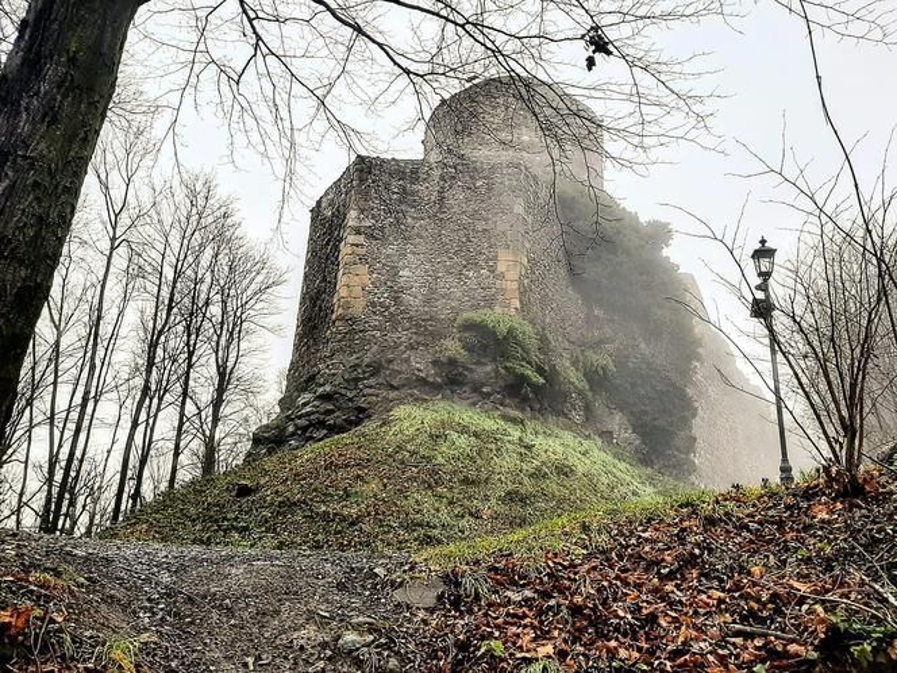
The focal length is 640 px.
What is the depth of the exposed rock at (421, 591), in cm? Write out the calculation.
Opposite edges: (392, 594), (442, 592)
Physical span: about 33.4 cm
Span in pixels = sqrt((442 - 392)^2 + (594 - 592)^2) = 50 px
Distance = focal length * physical span / span in pixels = 640 * 33.4 / 50 = 427.5 cm
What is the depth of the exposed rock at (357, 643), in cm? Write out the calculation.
Opposite edges: (339, 637), (372, 643)
Physical span: about 18.8 cm
Span in pixels = sqrt((372 - 339)^2 + (643 - 637)^2) = 34 px
Distance = focal length * physical span / span in pixels = 640 * 18.8 / 34 = 353.9 cm
